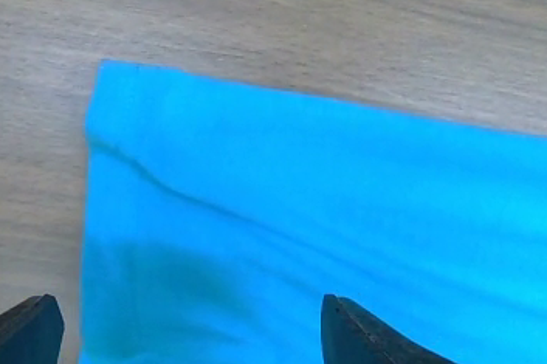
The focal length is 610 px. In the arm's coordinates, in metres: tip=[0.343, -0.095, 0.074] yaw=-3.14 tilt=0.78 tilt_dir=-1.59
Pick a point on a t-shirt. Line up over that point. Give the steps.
T-shirt: at (411, 248)
Where the gripper would land: (193, 271)
Offset right in the image ~ 0.074 m
Offset up in the image ~ 0.007 m
Image right, in the arm's axes = (cos(yaw), sin(yaw)) = (cos(-3.14), sin(-3.14)) = (-1.000, -0.002)
Image up, in the arm's axes = (-sin(yaw), cos(yaw)) = (0.002, -1.000)
Move = offset right * image right + offset up * image up = 0.074 * (-1.000, -0.002) + 0.007 * (0.002, -1.000) = (-0.074, -0.007) m
Target = tip + move = (0.343, -0.095) + (-0.074, -0.007) = (0.269, -0.102) m
Distance to move = sqrt((-0.074)**2 + (-0.007)**2) = 0.074 m
Lined up already (within 0.02 m)? 0.074 >= 0.02, so no
